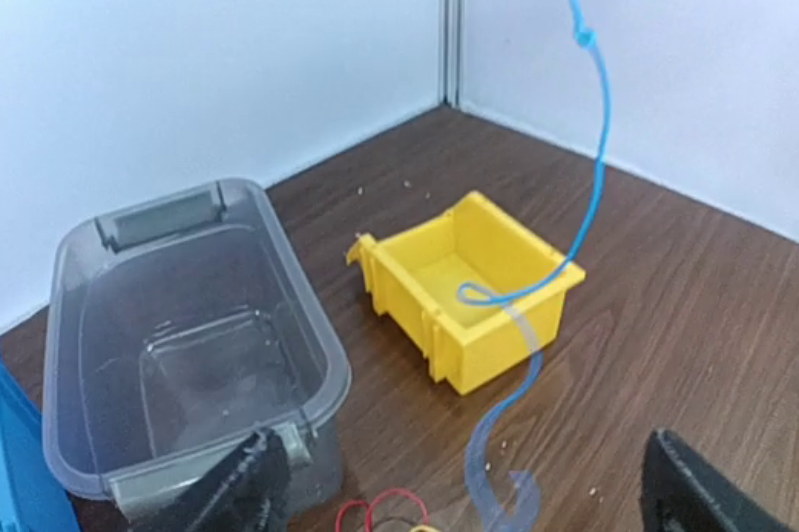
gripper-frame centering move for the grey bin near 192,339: Left: 24.1 centimetres, down: 19.7 centimetres.
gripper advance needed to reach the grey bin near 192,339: 25.1 centimetres.
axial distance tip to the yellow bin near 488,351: 22.2 centimetres.
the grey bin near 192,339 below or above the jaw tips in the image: Above.
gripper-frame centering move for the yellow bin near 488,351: Right: 1.8 centimetres, down: 16.7 centimetres.
